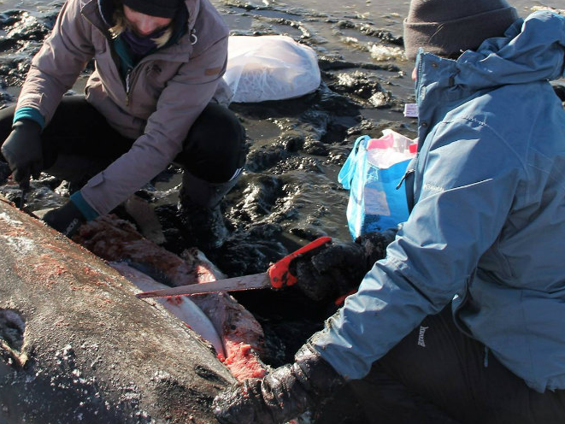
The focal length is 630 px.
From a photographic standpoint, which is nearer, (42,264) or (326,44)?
(42,264)

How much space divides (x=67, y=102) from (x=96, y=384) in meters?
2.24

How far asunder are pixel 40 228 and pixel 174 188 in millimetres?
1516

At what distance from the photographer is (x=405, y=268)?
83.1 inches

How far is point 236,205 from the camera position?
14.2 feet

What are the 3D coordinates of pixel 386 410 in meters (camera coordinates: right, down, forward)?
(0.43, 0.83, 2.73)

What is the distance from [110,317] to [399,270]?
1.13m

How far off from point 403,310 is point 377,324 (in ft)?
0.32

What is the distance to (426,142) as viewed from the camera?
2.32 metres

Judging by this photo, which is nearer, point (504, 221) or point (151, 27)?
point (504, 221)

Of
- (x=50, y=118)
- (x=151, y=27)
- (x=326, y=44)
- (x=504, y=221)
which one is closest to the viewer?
(x=504, y=221)

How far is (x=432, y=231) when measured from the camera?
2095mm

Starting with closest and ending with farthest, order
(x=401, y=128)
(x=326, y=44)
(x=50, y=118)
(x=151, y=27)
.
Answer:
1. (x=151, y=27)
2. (x=50, y=118)
3. (x=401, y=128)
4. (x=326, y=44)

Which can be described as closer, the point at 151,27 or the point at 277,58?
the point at 151,27

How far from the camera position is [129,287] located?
2.84 m

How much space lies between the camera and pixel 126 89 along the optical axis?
3585 millimetres

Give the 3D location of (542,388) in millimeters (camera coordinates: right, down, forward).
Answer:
(958, 653, 2462)

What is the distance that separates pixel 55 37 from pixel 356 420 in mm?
2719

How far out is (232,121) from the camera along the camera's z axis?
12.2 feet

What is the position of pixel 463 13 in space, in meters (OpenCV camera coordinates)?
(0.65, -0.71, 2.32)

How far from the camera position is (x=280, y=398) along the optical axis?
6.89 feet

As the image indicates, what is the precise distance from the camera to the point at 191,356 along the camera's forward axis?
246 cm

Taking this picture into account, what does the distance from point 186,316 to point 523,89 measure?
71.1 inches
